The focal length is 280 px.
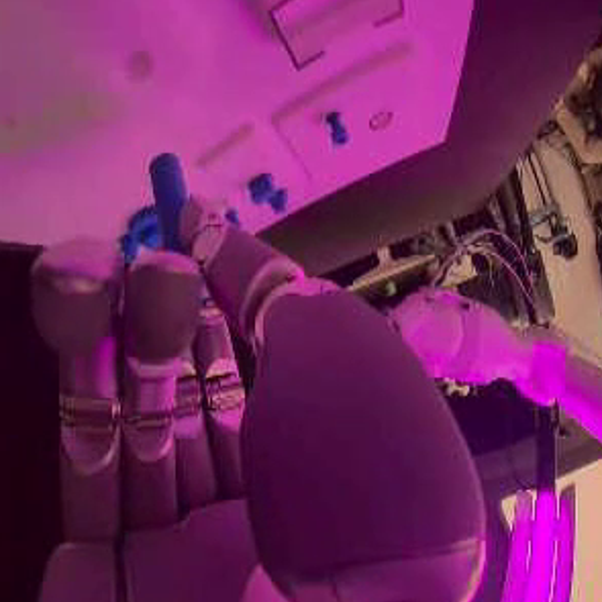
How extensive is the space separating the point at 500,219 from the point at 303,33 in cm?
68.5

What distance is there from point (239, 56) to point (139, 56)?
57mm

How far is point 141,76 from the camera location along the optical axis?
0.389 ft

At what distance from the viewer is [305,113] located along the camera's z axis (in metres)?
0.200

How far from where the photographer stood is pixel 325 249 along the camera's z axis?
580mm

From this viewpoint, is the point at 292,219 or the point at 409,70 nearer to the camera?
the point at 409,70

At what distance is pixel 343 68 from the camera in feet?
0.558

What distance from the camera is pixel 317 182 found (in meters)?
0.310

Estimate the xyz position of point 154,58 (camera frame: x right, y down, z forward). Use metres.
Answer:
(-0.074, -0.106, 0.113)

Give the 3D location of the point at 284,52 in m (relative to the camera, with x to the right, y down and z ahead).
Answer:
(-0.007, -0.124, 0.147)

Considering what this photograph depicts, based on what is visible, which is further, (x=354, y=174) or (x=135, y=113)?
(x=354, y=174)

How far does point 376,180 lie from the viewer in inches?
14.14

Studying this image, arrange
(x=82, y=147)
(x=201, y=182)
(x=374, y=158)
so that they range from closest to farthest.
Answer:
1. (x=82, y=147)
2. (x=201, y=182)
3. (x=374, y=158)

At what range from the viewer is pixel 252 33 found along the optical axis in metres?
0.128

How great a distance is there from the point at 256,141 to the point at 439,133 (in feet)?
0.723

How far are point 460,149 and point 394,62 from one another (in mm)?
223

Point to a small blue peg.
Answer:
(166, 184)

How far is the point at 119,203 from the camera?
0.669 ft
